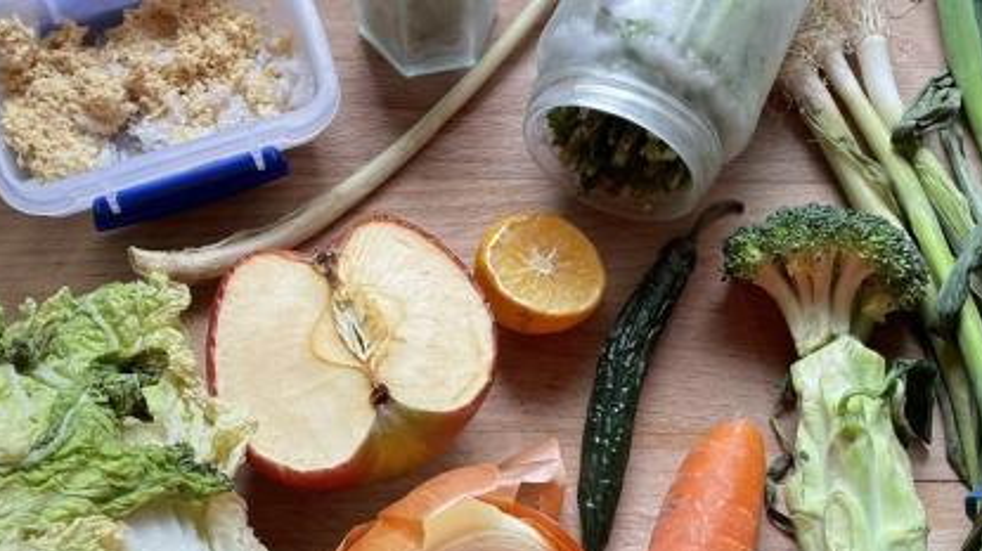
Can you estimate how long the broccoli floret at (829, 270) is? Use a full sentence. The length of the broccoli floret at (829, 270) is about 61 mm.
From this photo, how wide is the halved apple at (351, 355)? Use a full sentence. From the image, the width of the halved apple at (351, 355) is estimated at 81 mm.
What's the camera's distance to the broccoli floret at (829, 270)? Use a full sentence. The camera is separated from the broccoli floret at (829, 270) by 682 mm.
